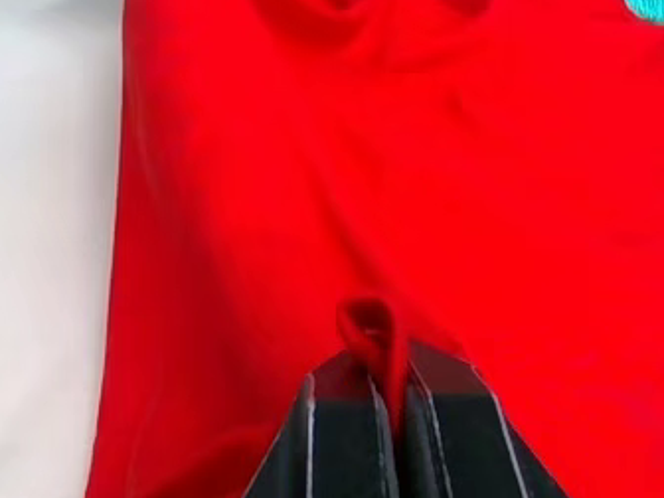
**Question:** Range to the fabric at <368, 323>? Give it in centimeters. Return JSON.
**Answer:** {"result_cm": 9.2}

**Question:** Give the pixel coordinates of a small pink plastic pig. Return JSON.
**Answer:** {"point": null}

